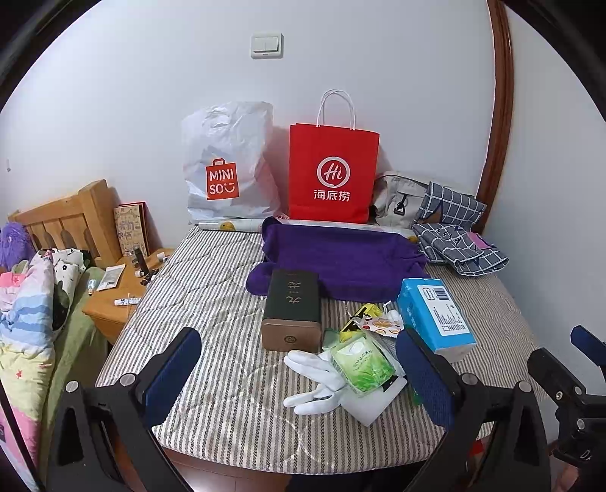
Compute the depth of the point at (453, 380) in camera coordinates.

Roughly 6.3 centimeters

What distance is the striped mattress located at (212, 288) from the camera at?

Roughly 42.8 centimeters

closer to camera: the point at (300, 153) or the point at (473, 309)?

The point at (473, 309)

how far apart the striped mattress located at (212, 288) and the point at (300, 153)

Roughly 38.1 centimeters

